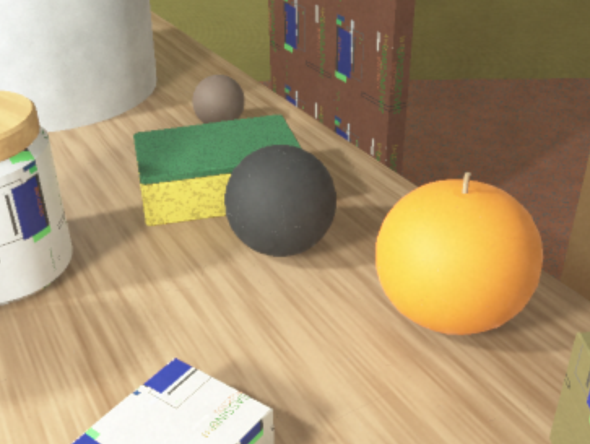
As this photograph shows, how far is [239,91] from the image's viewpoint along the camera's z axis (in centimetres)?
59.5

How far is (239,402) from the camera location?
1.037 ft

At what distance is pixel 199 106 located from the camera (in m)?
0.59

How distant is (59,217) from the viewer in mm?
421

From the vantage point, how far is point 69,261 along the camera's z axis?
0.44 m

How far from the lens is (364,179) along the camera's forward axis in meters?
0.53

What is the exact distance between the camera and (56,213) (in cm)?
41.6
